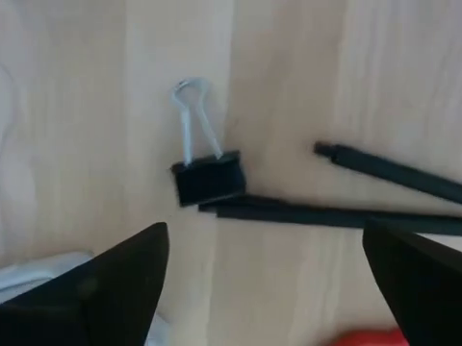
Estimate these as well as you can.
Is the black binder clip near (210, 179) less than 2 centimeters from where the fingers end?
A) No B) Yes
A
